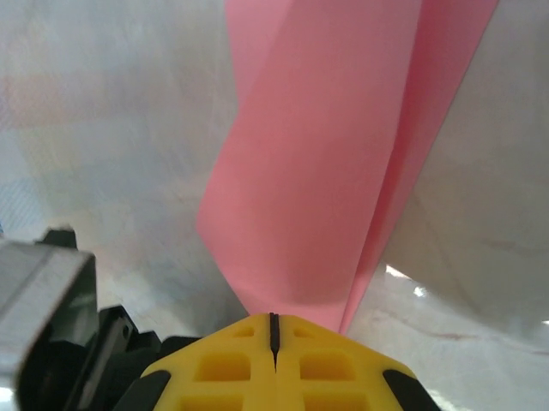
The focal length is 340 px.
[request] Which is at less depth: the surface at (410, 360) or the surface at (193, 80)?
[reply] The nearer one is the surface at (410, 360).
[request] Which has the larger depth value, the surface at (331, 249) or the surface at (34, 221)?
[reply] It's the surface at (34, 221).
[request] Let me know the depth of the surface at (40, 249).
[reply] Roughly 9.3 centimetres from the viewpoint.
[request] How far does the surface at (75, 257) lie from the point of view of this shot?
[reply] It's about 9.6 centimetres away.
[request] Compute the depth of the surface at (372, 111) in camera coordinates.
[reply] The depth is 8.9 centimetres.
